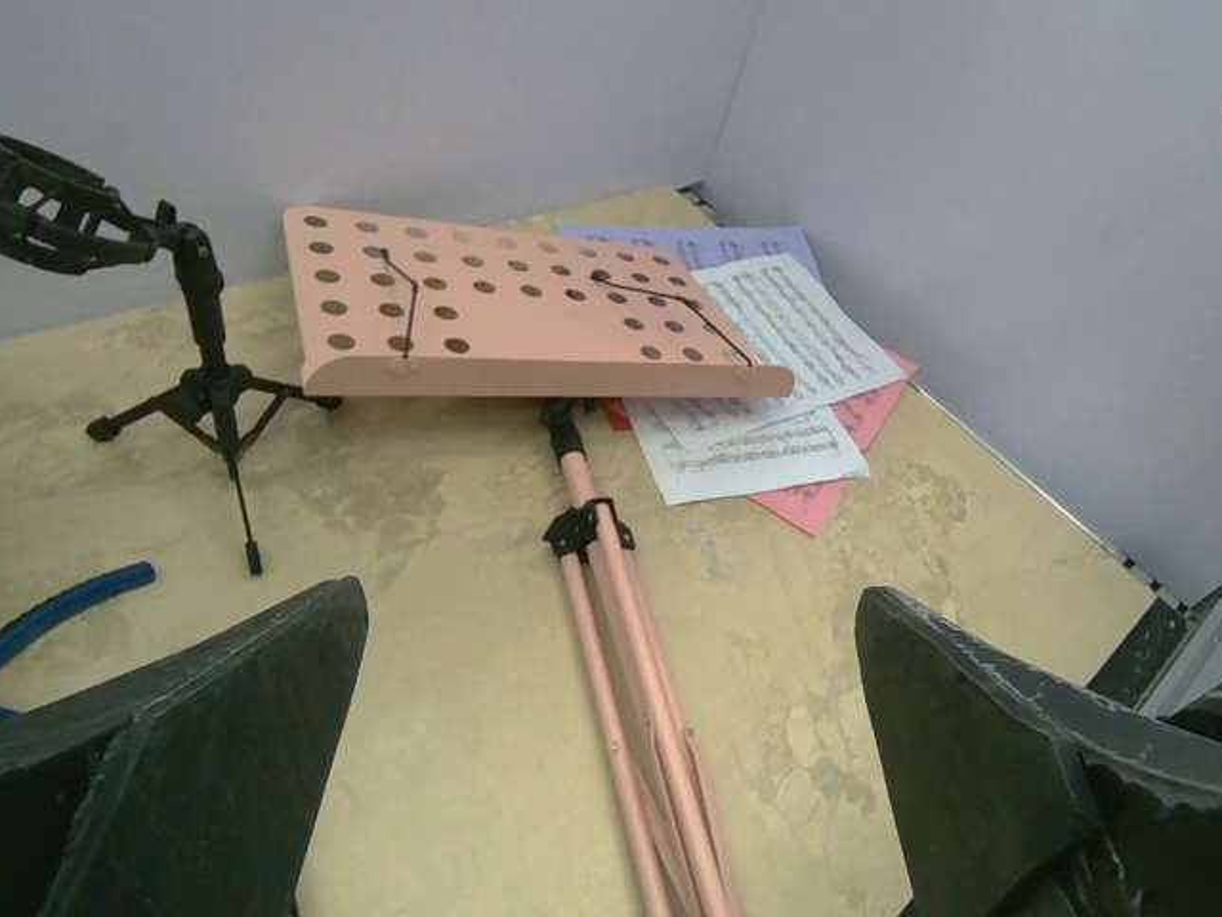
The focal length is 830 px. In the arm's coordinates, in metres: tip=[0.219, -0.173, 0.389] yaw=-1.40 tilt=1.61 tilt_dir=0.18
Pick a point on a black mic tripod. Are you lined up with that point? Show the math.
Black mic tripod: pixel (75, 230)
Going straight down, the gripper lands: below the image
Gap right in the image ≈ -0.229 m
Gap up in the image ≈ 0.244 m
Image right, in the arm's axes = (cos(yaw), sin(yaw)) = (cos(-1.40), sin(-1.40)) = (0.170, -0.985)
Image up, in the arm's axes = (-sin(yaw), cos(yaw)) = (0.985, 0.170)
Move = gap right × image right + gap up × image up = -0.229 × (0.170, -0.985) + 0.244 × (0.985, 0.170) = (0.201, 0.267) m
New position = tip + move = (0.219, -0.173) + (0.201, 0.267) = (0.420, 0.094) m
Distance to move = √(0.201² + 0.267²) = 0.334 m
Lined up (within 0.02 m)? 0.334 ≥ 0.02, so no
